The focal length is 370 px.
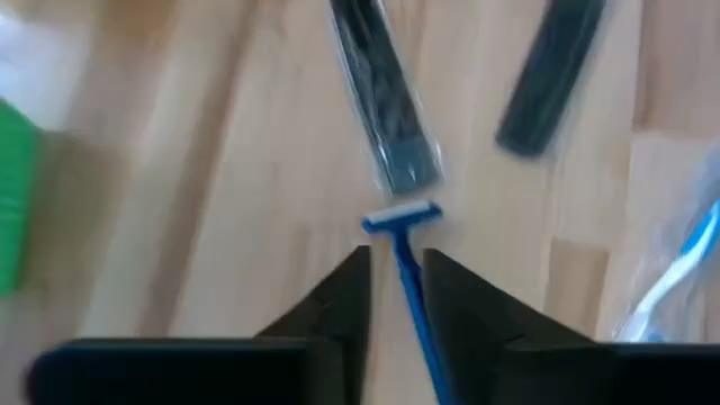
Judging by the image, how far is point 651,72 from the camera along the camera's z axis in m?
0.207

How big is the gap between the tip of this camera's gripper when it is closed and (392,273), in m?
0.076

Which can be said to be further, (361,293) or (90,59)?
(90,59)

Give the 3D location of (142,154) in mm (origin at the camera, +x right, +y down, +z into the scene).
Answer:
(-116, -27, 191)

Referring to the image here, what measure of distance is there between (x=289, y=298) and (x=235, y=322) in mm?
28

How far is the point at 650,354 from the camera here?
34 millimetres

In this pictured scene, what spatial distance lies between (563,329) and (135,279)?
189 millimetres

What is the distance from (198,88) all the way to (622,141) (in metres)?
0.235

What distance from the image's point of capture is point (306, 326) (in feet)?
0.201

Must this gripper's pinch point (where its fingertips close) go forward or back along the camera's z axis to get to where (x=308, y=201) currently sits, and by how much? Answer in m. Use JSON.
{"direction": "forward", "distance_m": 0.080}

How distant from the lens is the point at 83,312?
176mm

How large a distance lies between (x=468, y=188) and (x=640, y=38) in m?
0.140

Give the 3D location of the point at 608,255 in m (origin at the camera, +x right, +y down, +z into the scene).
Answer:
(0.128, 0.026, 0.189)

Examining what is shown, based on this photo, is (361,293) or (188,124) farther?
(188,124)

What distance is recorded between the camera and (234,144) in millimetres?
193

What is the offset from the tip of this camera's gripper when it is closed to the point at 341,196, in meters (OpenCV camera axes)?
(-0.021, -0.024, 0.081)

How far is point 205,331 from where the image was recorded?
0.176 meters

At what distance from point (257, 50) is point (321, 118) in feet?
0.179

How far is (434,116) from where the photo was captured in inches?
7.82

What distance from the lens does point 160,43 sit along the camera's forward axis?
20.2cm

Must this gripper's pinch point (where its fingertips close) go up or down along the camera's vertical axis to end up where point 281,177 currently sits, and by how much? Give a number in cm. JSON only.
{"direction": "up", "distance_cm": 3.4}

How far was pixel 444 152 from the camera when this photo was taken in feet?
0.642

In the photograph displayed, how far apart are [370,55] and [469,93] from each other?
0.059 m

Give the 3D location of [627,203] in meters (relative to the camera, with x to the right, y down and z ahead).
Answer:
(0.142, -0.001, 0.194)
